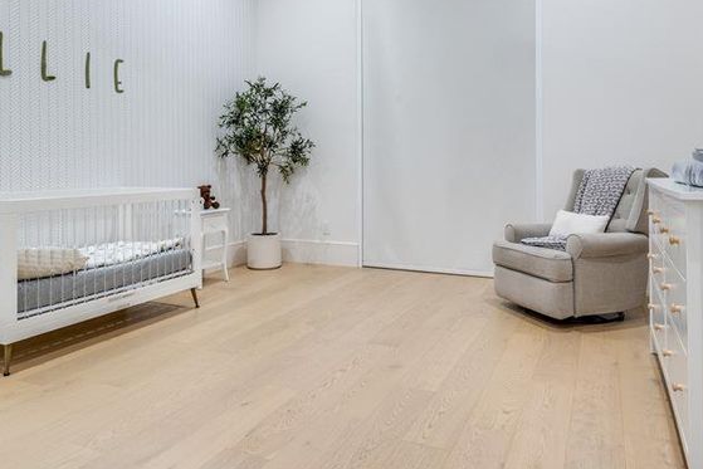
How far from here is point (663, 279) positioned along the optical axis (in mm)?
1953

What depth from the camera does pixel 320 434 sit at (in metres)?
1.85

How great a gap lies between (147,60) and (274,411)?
290 centimetres

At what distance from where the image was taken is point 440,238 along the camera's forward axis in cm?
437

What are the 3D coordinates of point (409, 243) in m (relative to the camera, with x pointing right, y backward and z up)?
(0.50, -4.51, -0.06)

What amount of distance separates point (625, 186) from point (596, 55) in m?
1.08

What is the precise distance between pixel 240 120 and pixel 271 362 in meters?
2.56

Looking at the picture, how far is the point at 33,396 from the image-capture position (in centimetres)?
219

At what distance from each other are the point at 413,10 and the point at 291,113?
141 cm

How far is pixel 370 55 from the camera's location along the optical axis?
449 cm

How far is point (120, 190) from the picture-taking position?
3.50m

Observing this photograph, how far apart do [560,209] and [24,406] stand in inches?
134

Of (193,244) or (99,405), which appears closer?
(99,405)

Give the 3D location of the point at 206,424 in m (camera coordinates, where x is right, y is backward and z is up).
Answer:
(-0.50, -1.94, -0.66)

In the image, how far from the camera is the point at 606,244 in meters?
2.86

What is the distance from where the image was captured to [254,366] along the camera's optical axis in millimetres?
2454

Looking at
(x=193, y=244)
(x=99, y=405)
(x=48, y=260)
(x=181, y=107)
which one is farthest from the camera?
(x=181, y=107)

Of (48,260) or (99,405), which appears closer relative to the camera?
(99,405)

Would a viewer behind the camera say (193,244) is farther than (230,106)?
No

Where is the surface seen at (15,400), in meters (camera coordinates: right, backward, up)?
(-1.30, -2.16, -0.63)

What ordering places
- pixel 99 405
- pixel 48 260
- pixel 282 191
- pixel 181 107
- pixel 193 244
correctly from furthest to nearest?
pixel 282 191 > pixel 181 107 > pixel 193 244 > pixel 48 260 > pixel 99 405

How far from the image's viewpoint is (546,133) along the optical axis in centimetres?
389

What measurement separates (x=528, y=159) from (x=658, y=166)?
2.87 feet
